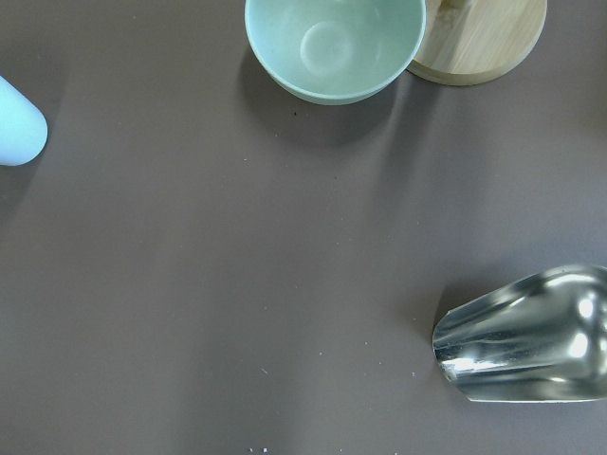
distance from camera to the point at 391,334 (centimetres): 35
the metal scoop at 526,336 depth from viewpoint (centimetres): 33
camera depth of the point at 572,314 (centimetres): 32
camera-to-point at 201,247 distance (centimetres): 36
the point at 572,314 to the point at 201,247 dist (centimetres): 29
Euclidean distance the metal scoop at 526,336 to the point at 450,294 (centimetres): 6
estimated 3D distance, the point at 233,407 to the point at 391,334 (centimetres): 14
distance camera to the point at 549,288 (centimetres): 33
